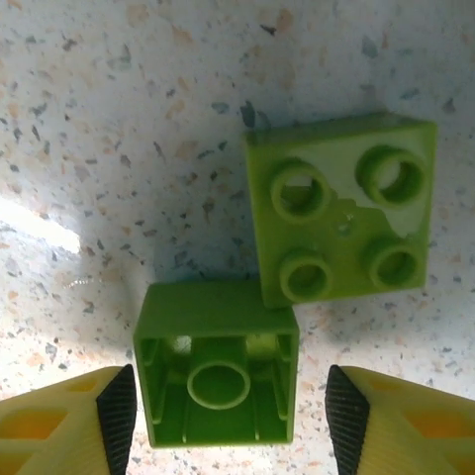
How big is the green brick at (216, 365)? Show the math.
Physical size ≈ 3.6 cm
Endpoints: (214, 282), (219, 444)
Size in pixels = √((219 - 214)² + (444 - 282)²) = 162 px
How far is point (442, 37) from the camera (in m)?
0.074
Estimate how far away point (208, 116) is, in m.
0.080
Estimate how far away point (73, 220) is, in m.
0.088
